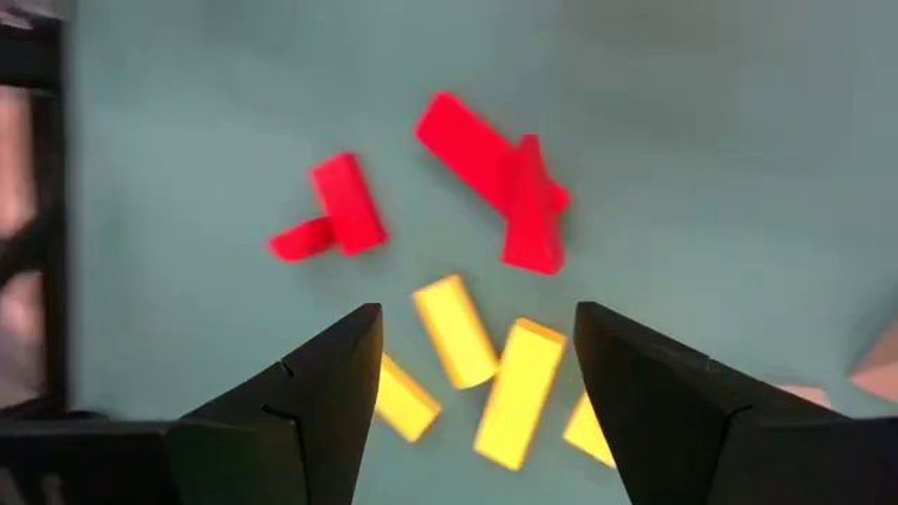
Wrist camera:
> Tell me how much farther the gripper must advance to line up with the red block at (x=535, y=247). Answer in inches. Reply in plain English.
Along the gripper's pointing direction, the red block at (x=535, y=247) lies ahead of the fingertips by 4.3 in.
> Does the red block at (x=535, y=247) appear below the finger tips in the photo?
No.
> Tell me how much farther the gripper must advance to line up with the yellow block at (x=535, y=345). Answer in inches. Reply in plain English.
Along the gripper's pointing direction, the yellow block at (x=535, y=345) lies ahead of the fingertips by 4.7 in.
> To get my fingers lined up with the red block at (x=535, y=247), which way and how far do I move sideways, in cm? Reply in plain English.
The sideways correction needed to align the end effector with the red block at (x=535, y=247) is 3.2 cm to the right.
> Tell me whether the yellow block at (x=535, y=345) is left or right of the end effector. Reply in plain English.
With respect to the fingers, the yellow block at (x=535, y=345) is located on the right.
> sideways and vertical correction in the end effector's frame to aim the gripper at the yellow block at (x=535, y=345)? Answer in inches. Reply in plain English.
The in-plane displacement from the gripper axis to the yellow block at (x=535, y=345) amounts to 1.5 in to the right and 3.2 in down.
